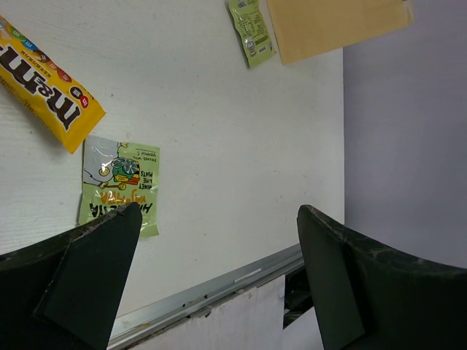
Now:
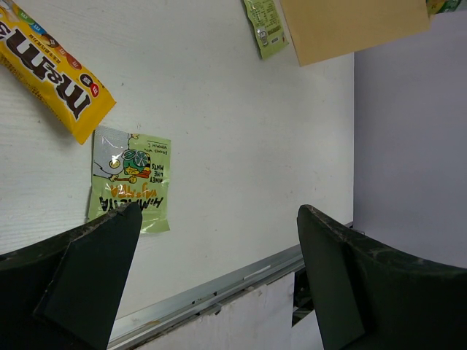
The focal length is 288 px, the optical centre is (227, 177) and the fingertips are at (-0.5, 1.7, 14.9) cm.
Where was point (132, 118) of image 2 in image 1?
[121, 127]
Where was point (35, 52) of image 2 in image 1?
[26, 67]
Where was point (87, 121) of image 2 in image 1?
[77, 131]
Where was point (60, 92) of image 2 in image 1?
[51, 104]
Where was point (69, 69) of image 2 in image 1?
[60, 83]
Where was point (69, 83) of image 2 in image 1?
[60, 96]
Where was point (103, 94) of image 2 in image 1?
[93, 105]
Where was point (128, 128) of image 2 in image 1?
[117, 137]
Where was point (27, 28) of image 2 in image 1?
[19, 44]
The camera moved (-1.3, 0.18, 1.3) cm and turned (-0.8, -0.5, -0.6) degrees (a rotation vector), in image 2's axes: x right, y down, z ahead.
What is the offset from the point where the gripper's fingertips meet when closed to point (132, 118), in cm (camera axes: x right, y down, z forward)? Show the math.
Same point in image 1: (121, 127)
Lens distortion: small
With the camera's turn undone = (121, 127) rotated by (0.8, 0.5, 0.6) degrees = (124, 122)
Disparity in x = 124 − 132 = -8 px, too small to triangulate
Estimated depth ≈ 30.3 cm
Right of the camera = (x − centre x) × depth / focal length = (132 − 227) × 30.3 / 288 = -10.0 cm
Down from the camera = (y − centre y) × depth / focal length = (118 − 177) × 30.3 / 288 = -6.2 cm
Offset = (right, down, depth) − fingertips = (-10.0, -6.2, 30.3) − (-0.5, 1.7, 14.9) = (-9.5, -7.9, 15.4) cm
Between the fingers? no
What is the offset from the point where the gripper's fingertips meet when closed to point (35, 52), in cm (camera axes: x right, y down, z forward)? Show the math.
Same point in image 1: (26, 67)
Lens distortion: small
With the camera's turn undone = (26, 67) rotated by (0.8, 0.5, 0.6) degrees = (30, 61)
Disparity in y = 61 − 52 = 9 px, too small to triangulate
Estimated depth ≈ 21.9 cm
Right of the camera ≈ -14.9 cm
Down from the camera ≈ -9.7 cm
Offset = (right, down, depth) − fingertips = (-14.9, -9.7, 21.9) − (-0.5, 1.7, 14.9) = (-14.4, -11.4, 7.0) cm
Between the fingers? no
